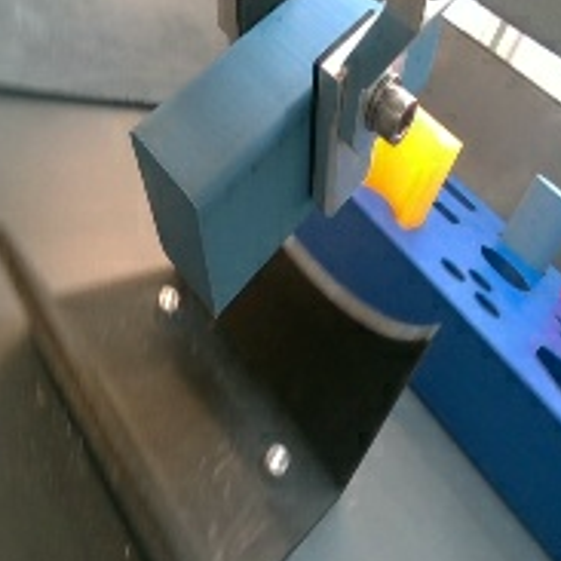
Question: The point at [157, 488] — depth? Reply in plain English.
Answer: Looks like 16.8 cm.

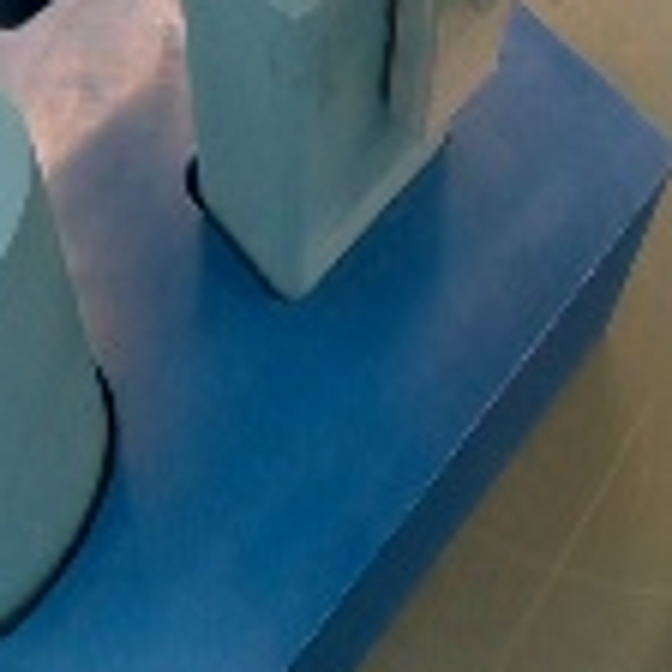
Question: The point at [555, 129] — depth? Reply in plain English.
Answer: Looks like 17.1 cm.

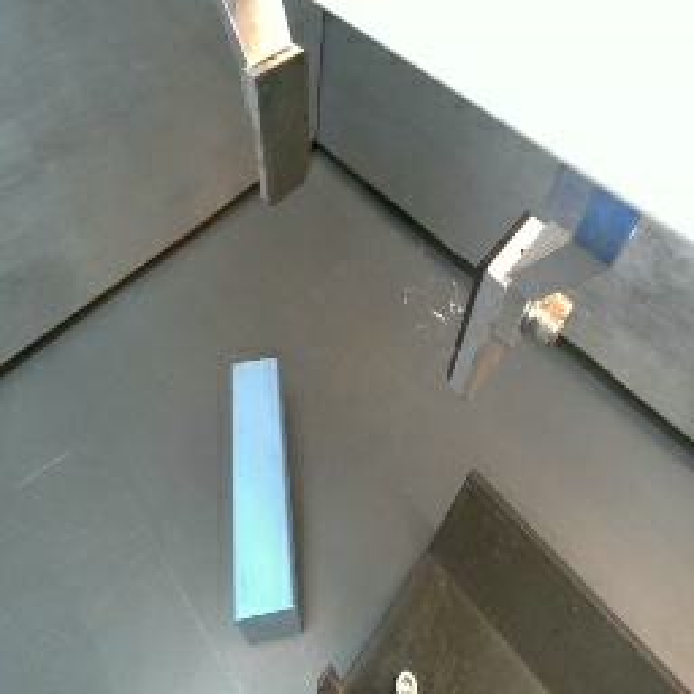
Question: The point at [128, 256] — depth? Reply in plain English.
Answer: Looks like 31.0 cm.

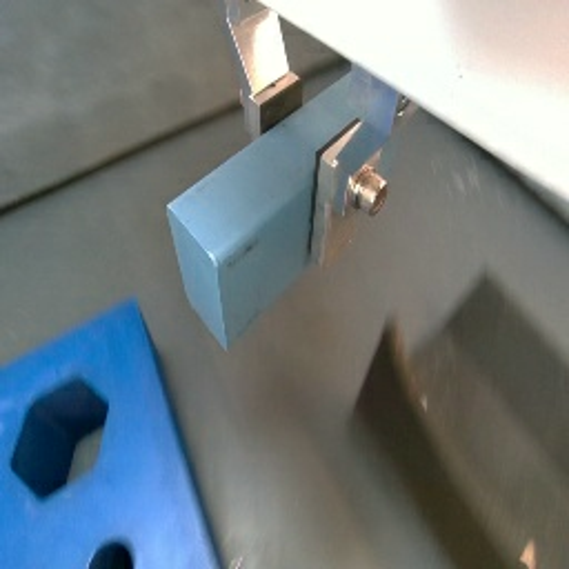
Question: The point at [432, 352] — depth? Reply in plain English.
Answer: Looks like 23.1 cm.

